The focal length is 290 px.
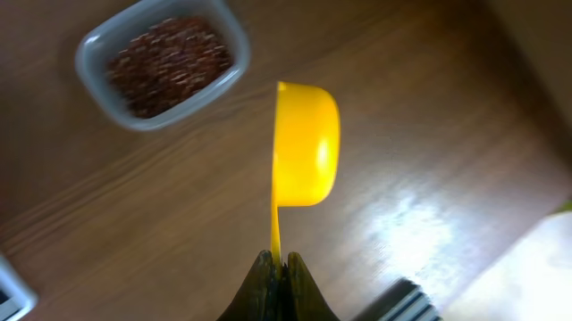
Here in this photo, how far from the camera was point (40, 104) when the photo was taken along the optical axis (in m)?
0.345

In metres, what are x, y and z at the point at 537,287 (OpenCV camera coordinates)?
(0.373, 0.188, 0.423)

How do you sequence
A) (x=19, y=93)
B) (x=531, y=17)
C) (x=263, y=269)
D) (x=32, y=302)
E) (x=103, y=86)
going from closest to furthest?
1. (x=263, y=269)
2. (x=103, y=86)
3. (x=32, y=302)
4. (x=19, y=93)
5. (x=531, y=17)

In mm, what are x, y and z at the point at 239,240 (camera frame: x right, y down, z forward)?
(-56, 101, 366)

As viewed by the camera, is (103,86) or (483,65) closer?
(103,86)

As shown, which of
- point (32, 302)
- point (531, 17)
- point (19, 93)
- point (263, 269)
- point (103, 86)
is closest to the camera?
point (263, 269)

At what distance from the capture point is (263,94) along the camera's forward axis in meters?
0.384

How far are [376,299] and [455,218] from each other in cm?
16.1

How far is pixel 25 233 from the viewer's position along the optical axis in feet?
1.089

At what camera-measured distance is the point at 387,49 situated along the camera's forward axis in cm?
41.5

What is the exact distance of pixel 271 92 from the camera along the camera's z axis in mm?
386

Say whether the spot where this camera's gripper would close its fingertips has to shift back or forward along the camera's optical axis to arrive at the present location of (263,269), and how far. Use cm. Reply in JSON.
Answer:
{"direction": "back", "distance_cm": 1.7}

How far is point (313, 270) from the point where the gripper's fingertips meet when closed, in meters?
0.305

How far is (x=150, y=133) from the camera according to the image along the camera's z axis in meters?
0.360

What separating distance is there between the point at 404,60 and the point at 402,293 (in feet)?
1.068

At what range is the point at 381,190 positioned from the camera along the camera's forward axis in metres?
0.398

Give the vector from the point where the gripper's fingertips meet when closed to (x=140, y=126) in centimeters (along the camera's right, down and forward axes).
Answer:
(-14.3, -6.9, 19.6)

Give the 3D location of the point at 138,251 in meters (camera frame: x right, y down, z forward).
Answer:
(-0.175, 0.111, 0.348)

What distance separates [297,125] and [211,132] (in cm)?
26.5

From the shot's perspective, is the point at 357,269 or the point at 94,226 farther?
the point at 357,269

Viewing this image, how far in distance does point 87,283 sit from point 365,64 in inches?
17.71

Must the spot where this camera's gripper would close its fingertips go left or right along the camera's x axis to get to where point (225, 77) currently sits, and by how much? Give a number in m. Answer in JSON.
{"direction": "left", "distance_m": 0.060}

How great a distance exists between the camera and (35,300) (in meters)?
0.327

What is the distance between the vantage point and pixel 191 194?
36.2cm

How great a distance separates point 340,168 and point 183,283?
0.246 m

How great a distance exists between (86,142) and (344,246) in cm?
35.0

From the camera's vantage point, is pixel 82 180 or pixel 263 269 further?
pixel 82 180
